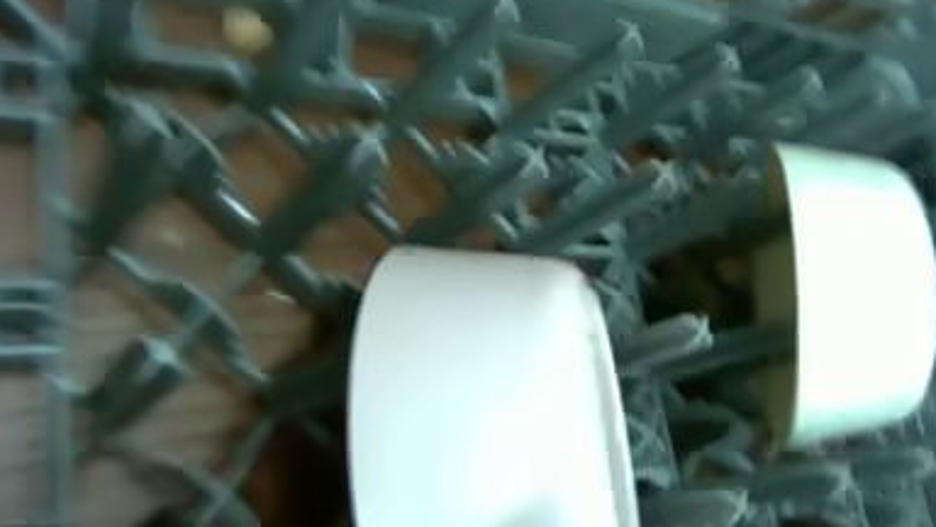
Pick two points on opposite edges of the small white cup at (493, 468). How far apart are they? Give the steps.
Actual span ≈ 5.9 cm
Endpoints: (353, 486), (628, 451)
Span in pixels = √((628 − 353)² + (486 − 451)²) = 277 px
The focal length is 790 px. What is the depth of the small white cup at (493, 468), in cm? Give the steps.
Depth = focal length × actual span ÷ span in pixels = 790 × 5.9 ÷ 277 = 16.8 cm
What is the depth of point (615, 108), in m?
0.363
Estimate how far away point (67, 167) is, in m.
0.240
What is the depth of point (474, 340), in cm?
16.6
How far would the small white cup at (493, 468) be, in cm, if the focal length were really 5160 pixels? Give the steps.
Depth = focal length × actual span ÷ span in pixels = 5160 × 5.9 ÷ 277 = 109.9 cm
